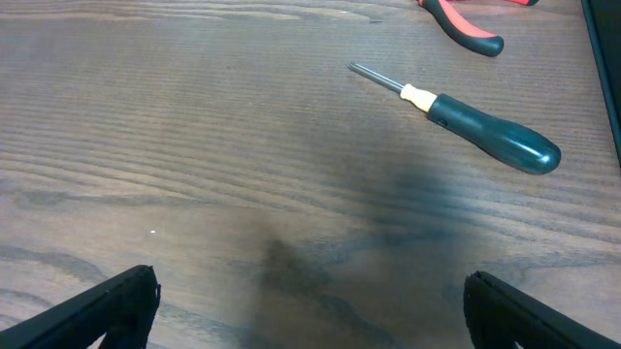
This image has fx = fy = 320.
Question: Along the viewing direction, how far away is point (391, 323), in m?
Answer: I'd estimate 0.16 m.

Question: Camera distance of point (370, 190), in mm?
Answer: I'd say 194 mm.

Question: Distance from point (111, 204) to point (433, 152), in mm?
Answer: About 218 mm.

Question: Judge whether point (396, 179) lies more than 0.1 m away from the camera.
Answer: Yes.

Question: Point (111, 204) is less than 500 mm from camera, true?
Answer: Yes.

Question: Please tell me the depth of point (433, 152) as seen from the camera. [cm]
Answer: It's about 20 cm away.

